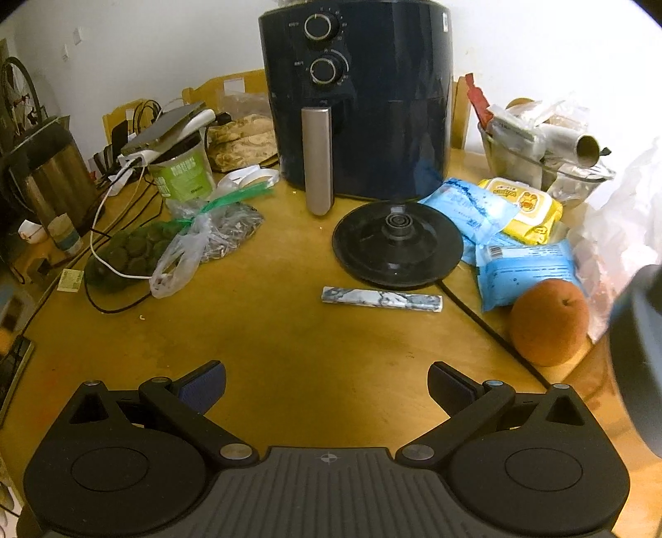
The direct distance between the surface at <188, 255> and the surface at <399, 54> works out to 34.4 cm.
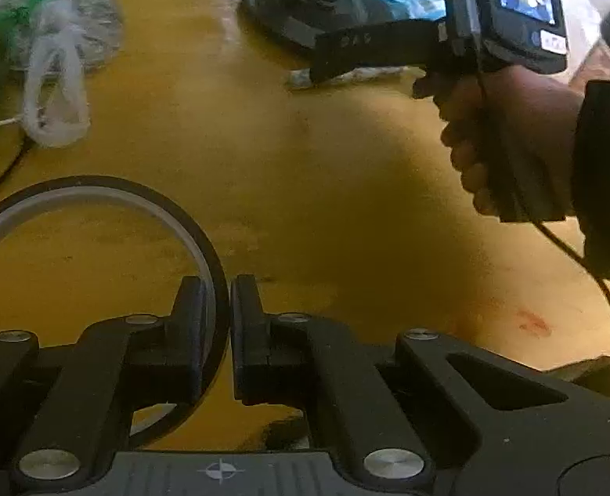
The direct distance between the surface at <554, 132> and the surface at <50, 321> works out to 30.9 cm.
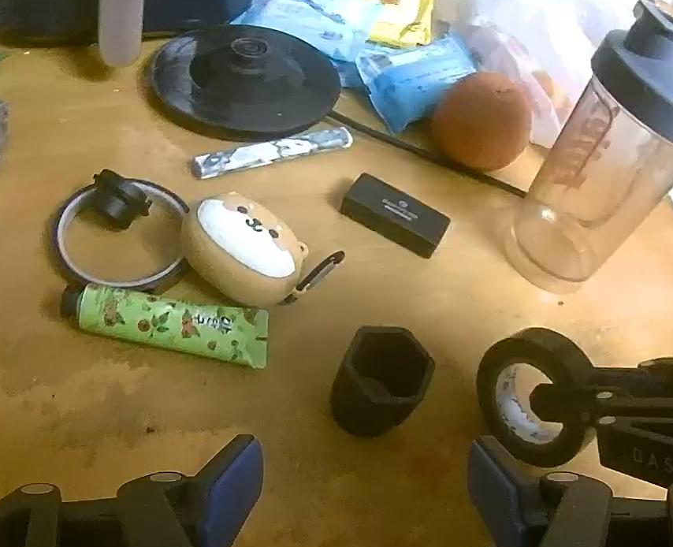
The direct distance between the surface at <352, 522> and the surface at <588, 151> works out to 24.6 cm.
